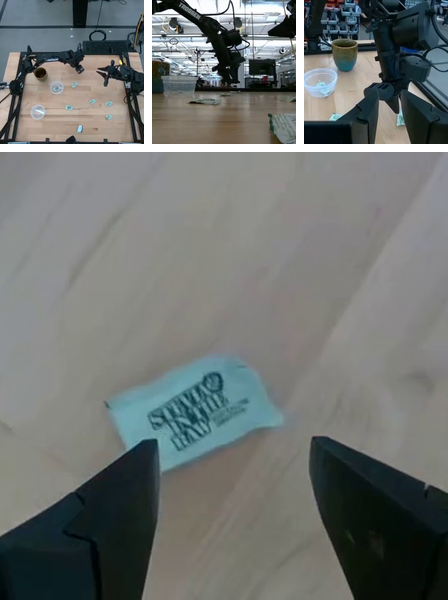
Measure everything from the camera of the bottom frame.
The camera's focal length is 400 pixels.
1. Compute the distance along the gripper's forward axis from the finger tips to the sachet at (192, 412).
3.5cm.
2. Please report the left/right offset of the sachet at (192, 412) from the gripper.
Left 1.1cm.
